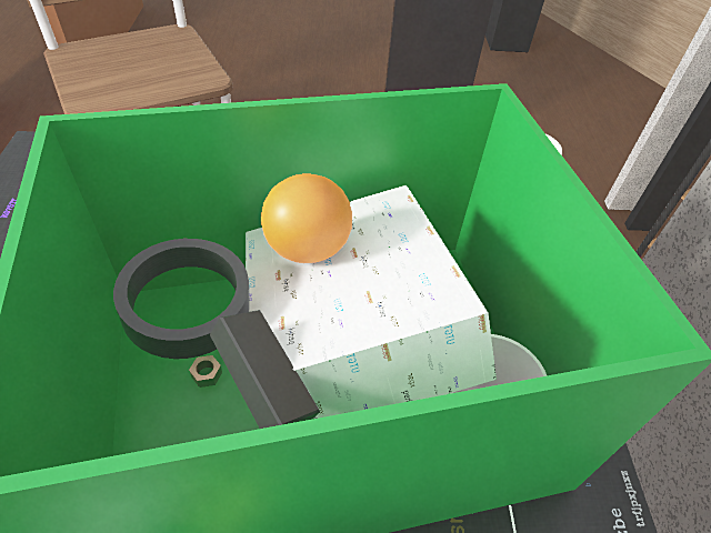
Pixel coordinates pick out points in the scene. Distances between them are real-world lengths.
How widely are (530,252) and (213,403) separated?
0.324m

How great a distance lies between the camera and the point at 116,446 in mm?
468

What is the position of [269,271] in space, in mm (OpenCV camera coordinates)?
(-73, 4, 451)

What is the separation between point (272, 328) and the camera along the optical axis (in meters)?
0.384

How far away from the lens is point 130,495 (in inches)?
10.50

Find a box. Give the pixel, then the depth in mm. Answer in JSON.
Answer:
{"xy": [374, 311], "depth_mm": 372}

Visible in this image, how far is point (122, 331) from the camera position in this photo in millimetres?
546

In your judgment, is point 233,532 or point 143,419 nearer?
point 233,532

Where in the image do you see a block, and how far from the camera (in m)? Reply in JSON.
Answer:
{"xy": [262, 370], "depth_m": 0.330}

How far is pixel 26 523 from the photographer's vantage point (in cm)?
26.4

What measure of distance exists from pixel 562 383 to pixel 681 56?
272.2 centimetres

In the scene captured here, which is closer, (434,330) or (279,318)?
(434,330)

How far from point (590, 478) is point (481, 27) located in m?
1.623

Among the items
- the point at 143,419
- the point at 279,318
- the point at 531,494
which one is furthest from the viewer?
the point at 143,419

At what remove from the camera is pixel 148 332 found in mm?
357

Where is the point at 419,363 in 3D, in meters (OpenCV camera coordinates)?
(0.043, 0.066, 0.358)

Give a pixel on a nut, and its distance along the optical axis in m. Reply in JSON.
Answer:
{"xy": [202, 364], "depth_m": 0.519}

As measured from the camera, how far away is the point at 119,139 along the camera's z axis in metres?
0.441

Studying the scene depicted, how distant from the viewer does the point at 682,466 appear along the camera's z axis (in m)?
0.858

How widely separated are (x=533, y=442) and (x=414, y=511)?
118 mm
